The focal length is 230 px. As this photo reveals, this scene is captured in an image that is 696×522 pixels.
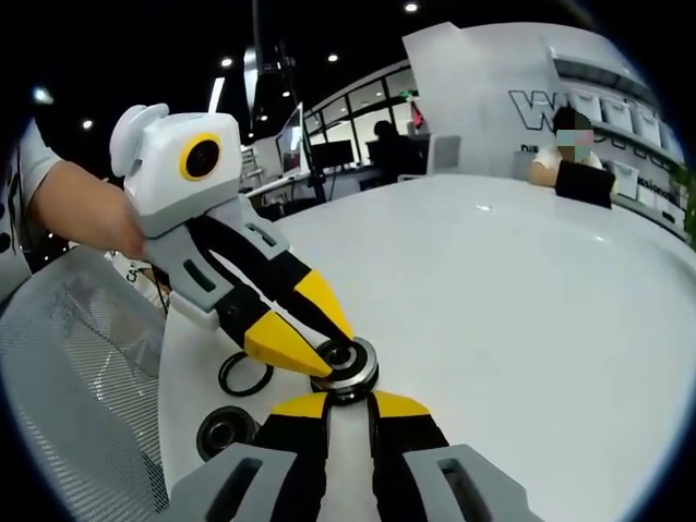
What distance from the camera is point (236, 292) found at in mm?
111

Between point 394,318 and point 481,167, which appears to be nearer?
point 394,318

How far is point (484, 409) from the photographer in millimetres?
90

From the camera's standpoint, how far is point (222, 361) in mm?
164

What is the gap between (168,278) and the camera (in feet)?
0.32

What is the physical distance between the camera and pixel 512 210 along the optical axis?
1.262ft

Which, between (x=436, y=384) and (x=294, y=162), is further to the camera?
(x=294, y=162)

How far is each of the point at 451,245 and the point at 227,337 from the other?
28.4 cm

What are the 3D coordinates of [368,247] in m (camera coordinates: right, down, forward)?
(0.028, -0.019, 0.326)

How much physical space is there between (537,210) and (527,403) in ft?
1.53

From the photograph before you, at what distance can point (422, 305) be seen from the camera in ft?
0.61

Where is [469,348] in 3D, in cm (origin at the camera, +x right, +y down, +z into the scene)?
(8.3, 5.8, 13.3)

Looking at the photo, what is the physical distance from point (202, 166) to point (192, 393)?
16.6 centimetres

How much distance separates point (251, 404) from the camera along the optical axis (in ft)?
0.40

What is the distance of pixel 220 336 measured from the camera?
0.20 metres

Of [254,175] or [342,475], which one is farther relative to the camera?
[254,175]

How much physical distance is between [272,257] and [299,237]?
31.8 centimetres

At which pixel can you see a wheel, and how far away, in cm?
(346,363), 12.3 cm
